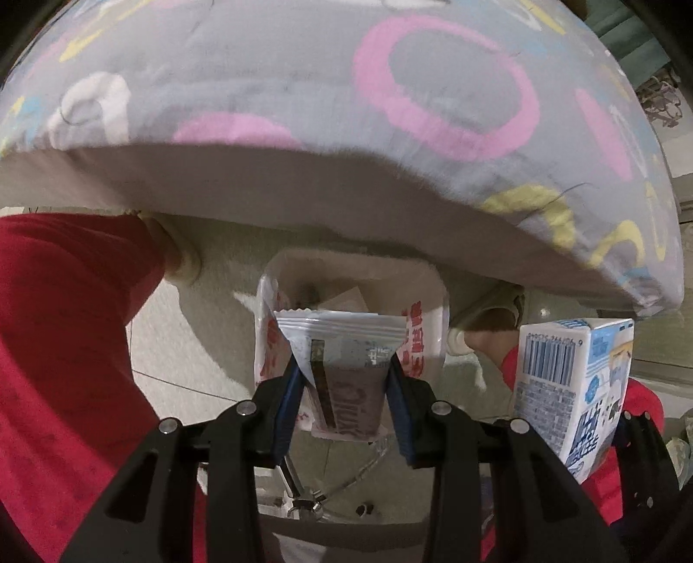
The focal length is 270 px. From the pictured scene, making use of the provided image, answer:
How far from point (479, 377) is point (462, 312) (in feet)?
0.61

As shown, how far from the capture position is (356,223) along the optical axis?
22.5cm

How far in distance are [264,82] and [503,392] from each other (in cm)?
78.8

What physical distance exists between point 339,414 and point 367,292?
36.9cm

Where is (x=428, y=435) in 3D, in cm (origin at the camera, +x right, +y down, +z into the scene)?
(2.5, 4.2, 6.7)

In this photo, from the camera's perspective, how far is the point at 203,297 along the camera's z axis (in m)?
0.49

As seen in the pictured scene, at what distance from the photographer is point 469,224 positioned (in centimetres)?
14.9

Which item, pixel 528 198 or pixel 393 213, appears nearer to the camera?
pixel 528 198

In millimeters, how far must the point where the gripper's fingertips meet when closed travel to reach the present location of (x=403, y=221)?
109

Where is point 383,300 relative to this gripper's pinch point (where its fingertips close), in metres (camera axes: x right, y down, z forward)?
(0.071, -0.018, 0.347)

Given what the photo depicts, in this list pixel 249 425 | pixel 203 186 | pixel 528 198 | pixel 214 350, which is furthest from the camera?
pixel 214 350

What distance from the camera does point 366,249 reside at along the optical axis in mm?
320

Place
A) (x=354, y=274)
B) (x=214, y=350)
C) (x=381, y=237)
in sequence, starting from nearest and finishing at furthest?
(x=381, y=237)
(x=354, y=274)
(x=214, y=350)

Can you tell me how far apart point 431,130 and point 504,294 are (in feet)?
1.83

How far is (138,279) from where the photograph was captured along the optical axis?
0.796 ft

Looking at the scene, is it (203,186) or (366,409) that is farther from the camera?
(203,186)

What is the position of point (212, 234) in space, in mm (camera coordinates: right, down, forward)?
(-267, -114, 486)

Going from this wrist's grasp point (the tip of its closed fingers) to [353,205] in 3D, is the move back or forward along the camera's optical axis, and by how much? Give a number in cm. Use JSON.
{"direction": "forward", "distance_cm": 3.6}

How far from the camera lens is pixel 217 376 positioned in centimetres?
49.0

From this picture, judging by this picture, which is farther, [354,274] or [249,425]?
[354,274]

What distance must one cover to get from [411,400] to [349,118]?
10.4 cm

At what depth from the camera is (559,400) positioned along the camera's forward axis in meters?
0.07

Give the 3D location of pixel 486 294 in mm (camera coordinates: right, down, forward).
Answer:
(336, 8, 565)

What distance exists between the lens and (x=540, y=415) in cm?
7.4

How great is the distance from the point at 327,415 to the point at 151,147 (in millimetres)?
159

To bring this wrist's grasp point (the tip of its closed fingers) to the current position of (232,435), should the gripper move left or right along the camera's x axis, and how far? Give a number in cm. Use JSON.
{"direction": "left", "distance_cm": 3.1}

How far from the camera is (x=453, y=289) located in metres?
0.56
